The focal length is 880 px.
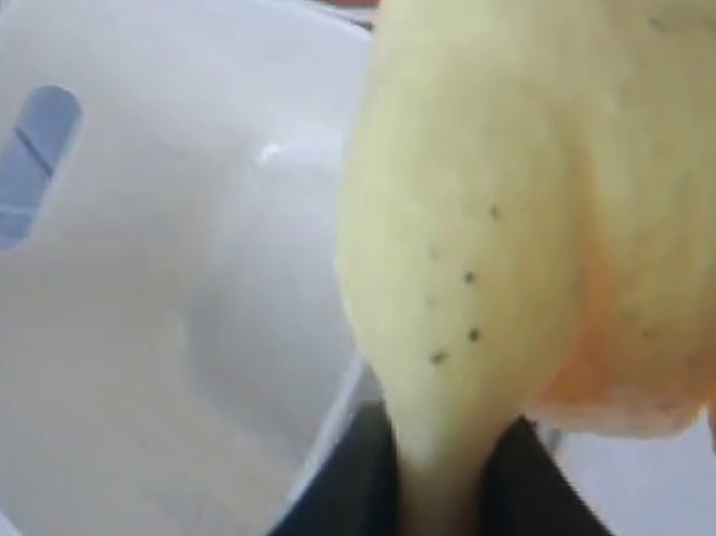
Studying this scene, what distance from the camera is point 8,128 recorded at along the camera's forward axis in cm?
39.1

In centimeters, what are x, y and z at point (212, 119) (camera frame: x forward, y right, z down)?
(43.7, -7.1, -7.3)

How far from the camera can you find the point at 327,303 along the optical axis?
41.7 centimetres

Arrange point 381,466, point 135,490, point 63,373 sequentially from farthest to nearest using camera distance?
point 63,373 > point 135,490 > point 381,466

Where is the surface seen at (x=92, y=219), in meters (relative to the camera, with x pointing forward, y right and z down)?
(0.428, -0.124, -0.023)

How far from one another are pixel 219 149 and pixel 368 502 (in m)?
0.382

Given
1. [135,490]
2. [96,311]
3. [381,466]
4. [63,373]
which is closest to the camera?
[381,466]

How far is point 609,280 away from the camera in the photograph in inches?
4.33

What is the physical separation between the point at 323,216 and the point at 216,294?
74 millimetres

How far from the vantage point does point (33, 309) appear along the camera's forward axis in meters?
0.410

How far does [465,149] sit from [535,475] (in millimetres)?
39

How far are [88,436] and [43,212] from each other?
0.113m

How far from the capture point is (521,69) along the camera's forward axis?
0.108m

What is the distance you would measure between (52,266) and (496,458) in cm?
35.5

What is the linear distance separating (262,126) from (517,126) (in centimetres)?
34.9

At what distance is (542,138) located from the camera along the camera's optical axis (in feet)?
0.349

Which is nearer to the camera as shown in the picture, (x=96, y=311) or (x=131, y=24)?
(x=131, y=24)

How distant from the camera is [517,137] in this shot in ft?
0.347

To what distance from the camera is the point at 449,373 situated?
0.331 ft

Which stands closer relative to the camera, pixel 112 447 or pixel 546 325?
pixel 546 325

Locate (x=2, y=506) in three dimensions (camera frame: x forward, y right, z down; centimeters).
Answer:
(29.5, -11.1, 7.5)

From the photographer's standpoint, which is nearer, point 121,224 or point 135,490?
point 135,490

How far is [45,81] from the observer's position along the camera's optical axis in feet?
1.291
